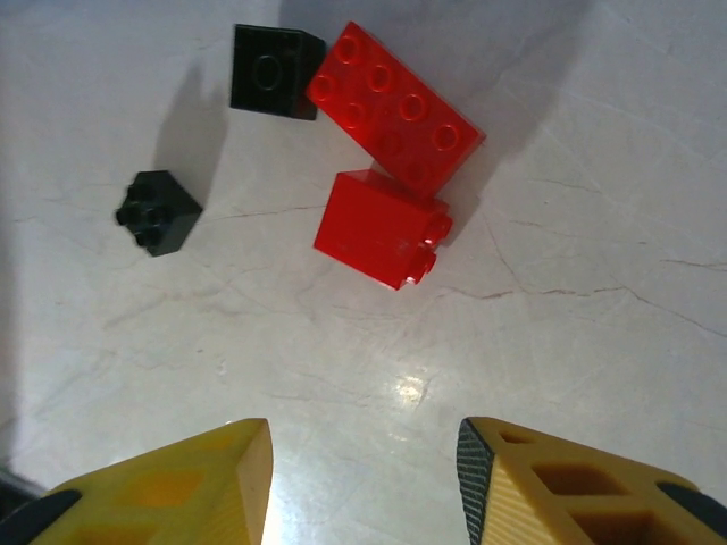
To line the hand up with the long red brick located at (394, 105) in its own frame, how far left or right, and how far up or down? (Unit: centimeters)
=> Right by 1.1 cm; up by 5.6 cm.
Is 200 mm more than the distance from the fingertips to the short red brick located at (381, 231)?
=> Yep.
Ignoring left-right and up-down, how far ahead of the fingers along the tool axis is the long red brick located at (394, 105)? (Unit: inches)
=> 4.0 in.
